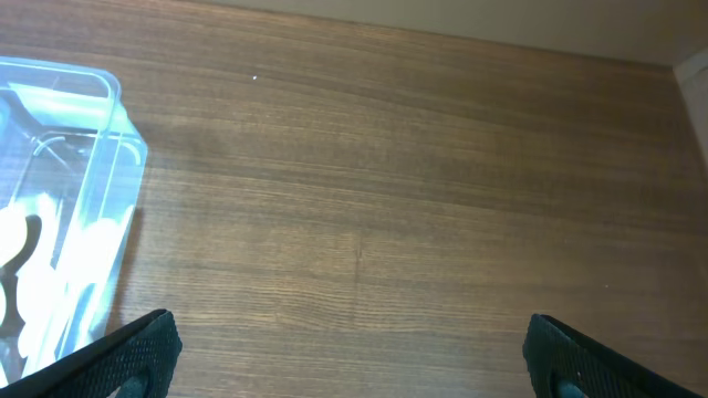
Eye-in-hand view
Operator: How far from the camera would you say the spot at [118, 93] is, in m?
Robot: 0.291 meters
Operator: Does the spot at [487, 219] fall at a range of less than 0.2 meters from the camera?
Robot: No
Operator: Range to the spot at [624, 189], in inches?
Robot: 18.0 inches
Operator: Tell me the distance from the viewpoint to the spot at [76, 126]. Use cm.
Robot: 35.7 centimeters
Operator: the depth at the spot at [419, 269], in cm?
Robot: 37.9 centimeters
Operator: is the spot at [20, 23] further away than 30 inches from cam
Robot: No
